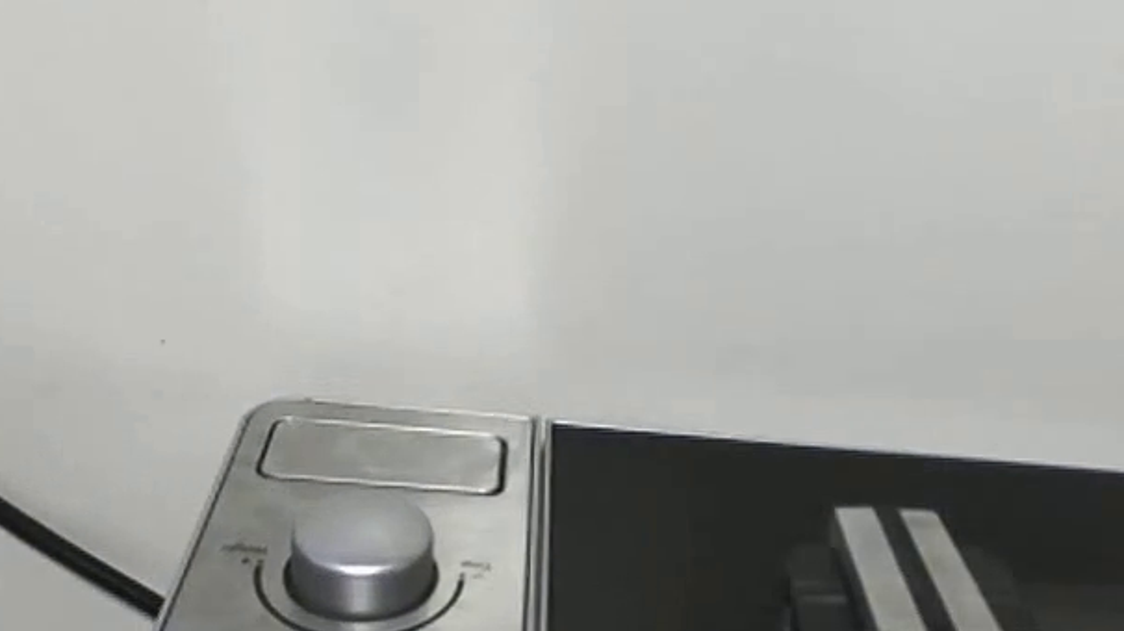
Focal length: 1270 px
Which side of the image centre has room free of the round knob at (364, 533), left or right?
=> right
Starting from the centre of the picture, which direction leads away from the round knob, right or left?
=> right
